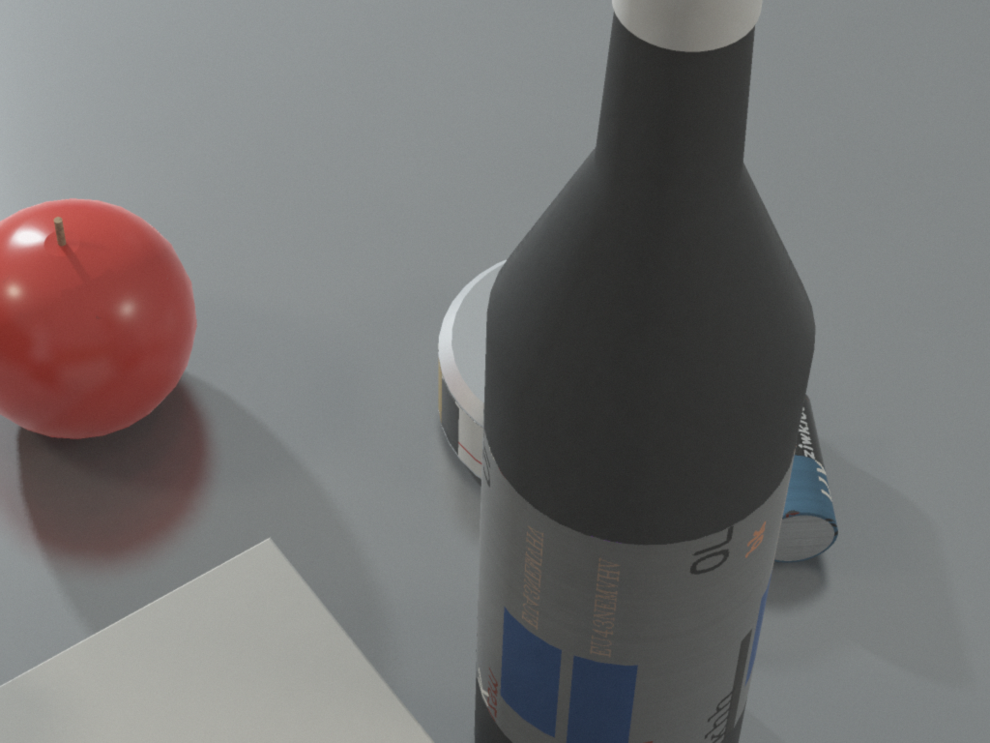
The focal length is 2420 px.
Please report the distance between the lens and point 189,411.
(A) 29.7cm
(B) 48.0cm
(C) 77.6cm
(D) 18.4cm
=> (C) 77.6cm
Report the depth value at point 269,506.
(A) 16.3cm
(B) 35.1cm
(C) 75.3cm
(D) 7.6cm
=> (C) 75.3cm
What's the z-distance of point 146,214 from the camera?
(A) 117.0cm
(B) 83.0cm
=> (B) 83.0cm
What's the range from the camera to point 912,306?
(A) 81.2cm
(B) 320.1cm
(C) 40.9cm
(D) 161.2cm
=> (A) 81.2cm
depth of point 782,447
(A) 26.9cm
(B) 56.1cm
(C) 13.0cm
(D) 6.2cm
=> (B) 56.1cm
